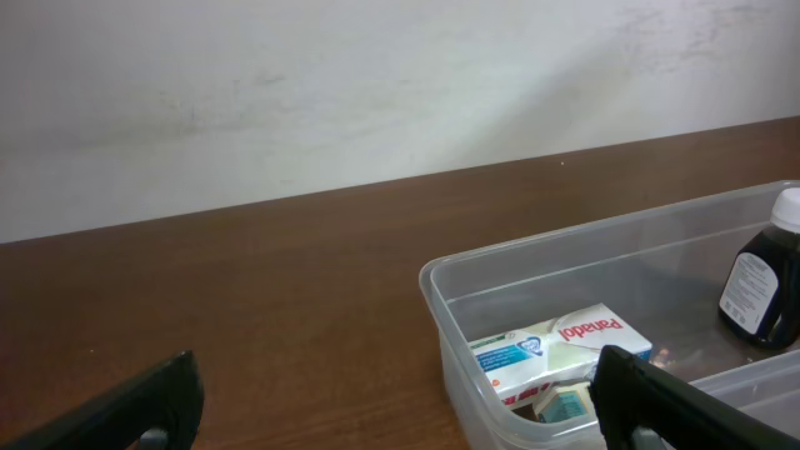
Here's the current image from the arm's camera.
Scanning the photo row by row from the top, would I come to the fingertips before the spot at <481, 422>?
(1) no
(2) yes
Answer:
(2) yes
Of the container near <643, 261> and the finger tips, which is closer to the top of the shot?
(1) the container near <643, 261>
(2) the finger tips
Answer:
(1) the container near <643, 261>
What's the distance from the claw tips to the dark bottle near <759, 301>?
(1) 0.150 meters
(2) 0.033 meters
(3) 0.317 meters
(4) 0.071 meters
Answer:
(3) 0.317 meters
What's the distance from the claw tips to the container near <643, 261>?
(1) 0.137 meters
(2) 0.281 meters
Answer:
(2) 0.281 meters
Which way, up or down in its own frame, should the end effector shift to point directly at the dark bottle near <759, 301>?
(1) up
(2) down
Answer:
(2) down
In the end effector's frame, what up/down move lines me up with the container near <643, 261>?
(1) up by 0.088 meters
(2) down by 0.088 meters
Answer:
(2) down by 0.088 meters
